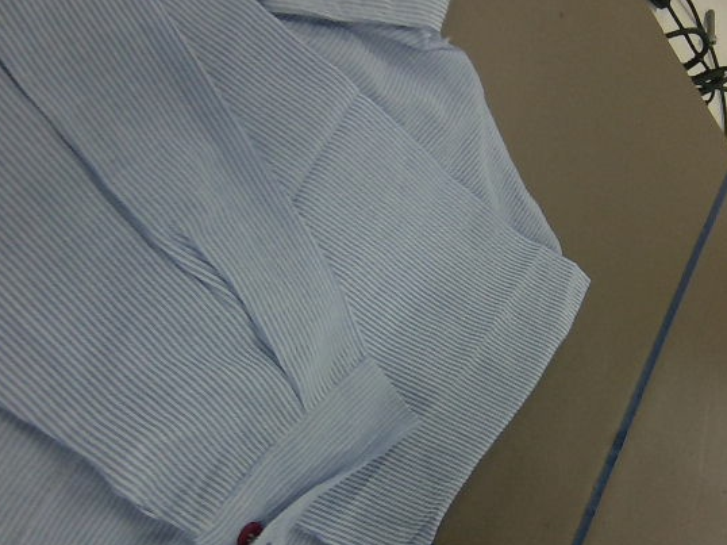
What's the camera depth reading for the spot at [323, 284], in m? A rough figure will do.
Answer:
The camera sees the spot at [323, 284] at a depth of 0.30 m.
What distance separates the spot at [323, 284] from the spot at [189, 203], in m? A rough figure will do.
Answer:
Taking depth into account, the spot at [323, 284] and the spot at [189, 203] are 0.07 m apart.
What's the range from the camera to the spot at [433, 93], in m? A rough figure will do.
Answer:
In camera coordinates, the spot at [433, 93] has a depth of 0.34 m.
How much distance separates the camera from the spot at [702, 495], in m? A rough figure will do.
Answer:
The depth of the spot at [702, 495] is 0.49 m.
Which is nearer in depth, the spot at [189, 203] or the spot at [510, 85]?
Answer:
From the camera's viewpoint, the closer of the spot at [189, 203] and the spot at [510, 85] is the spot at [189, 203].
